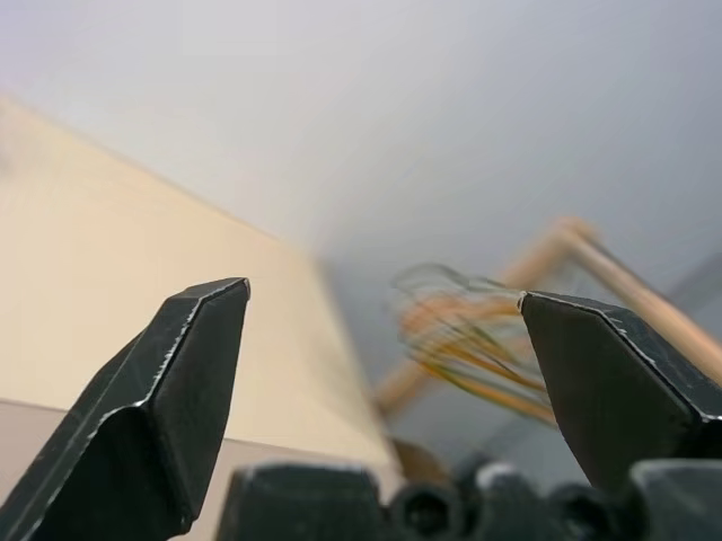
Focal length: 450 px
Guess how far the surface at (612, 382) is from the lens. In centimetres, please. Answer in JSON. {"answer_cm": 7.3}
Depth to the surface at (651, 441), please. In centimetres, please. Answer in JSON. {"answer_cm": 6.4}
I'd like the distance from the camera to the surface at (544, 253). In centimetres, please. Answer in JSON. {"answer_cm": 51.2}
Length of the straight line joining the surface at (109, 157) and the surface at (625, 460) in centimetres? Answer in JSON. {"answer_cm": 61.7}
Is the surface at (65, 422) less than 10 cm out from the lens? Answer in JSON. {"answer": true}
